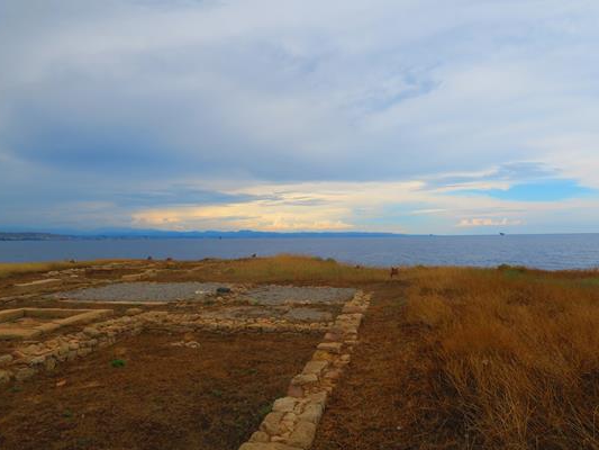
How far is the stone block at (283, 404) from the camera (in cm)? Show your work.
Edge pixels: (272, 404), (297, 404)
Physical size: about 28.1 cm
Size in pixels = 297 - 272 = 25 px
Focal length: about 400 px
Depth = focal length * physical size / size in pixels = 400 * 28.1 / 25 = 449.6 cm
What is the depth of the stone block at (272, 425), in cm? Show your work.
Edge pixels: (260, 425), (283, 425)
Physical size: about 24.2 cm
Size in pixels = 283 - 260 = 23 px
Depth = focal length * physical size / size in pixels = 400 * 24.2 / 23 = 420.9 cm
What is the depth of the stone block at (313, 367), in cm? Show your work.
Edge pixels: (302, 372), (328, 362)
Physical size: about 40.9 cm
Size in pixels = sqrt((328 - 302)^2 + (372 - 362)^2) = 28 px
Depth = focal length * physical size / size in pixels = 400 * 40.9 / 28 = 584.3 cm
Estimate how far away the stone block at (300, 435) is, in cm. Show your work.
Edge pixels: (309, 421), (297, 447)
Physical size: about 28.4 cm
Size in pixels = sqrt((309 - 297)^2 + (447 - 421)^2) = 29 px
Depth = focal length * physical size / size in pixels = 400 * 28.4 / 29 = 391.7 cm
